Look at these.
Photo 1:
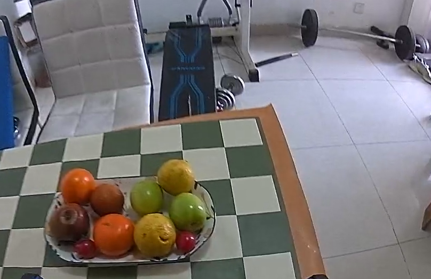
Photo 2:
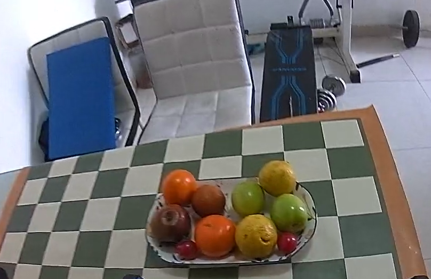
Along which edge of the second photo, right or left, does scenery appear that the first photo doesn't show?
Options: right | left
left
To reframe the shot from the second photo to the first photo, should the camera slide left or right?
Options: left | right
right
